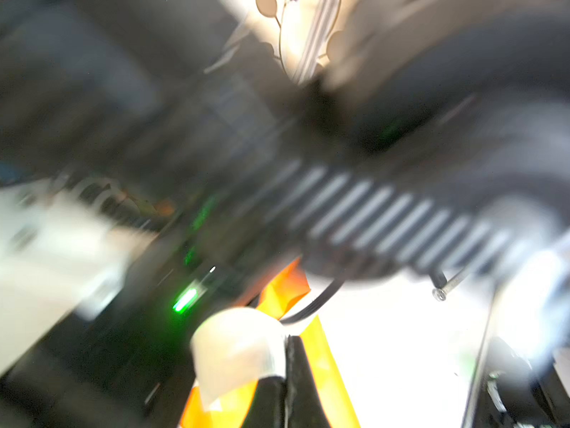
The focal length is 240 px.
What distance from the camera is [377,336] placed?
37.5 cm

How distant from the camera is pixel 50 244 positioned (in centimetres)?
30.7

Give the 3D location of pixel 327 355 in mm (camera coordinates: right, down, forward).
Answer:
(58, 180, 324)

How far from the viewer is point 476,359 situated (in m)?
0.41

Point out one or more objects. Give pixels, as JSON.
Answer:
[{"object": "ribbon", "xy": [238, 344]}]

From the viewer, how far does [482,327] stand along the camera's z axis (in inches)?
17.83

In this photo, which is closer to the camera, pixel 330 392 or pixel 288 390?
pixel 288 390

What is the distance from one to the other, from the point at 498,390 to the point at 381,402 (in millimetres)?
207

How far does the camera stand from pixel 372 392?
0.33 metres

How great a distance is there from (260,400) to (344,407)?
0.30m

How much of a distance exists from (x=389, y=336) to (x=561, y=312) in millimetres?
315

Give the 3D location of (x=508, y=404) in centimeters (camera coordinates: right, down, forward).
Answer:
(33.7, 26.8, 35.4)

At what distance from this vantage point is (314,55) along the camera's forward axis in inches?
27.32

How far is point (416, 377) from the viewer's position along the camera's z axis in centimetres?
35.8

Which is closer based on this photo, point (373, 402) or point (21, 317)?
point (21, 317)

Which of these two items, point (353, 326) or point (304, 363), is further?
point (353, 326)

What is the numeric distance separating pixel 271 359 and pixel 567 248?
0.10 metres

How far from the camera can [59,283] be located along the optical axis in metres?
0.29
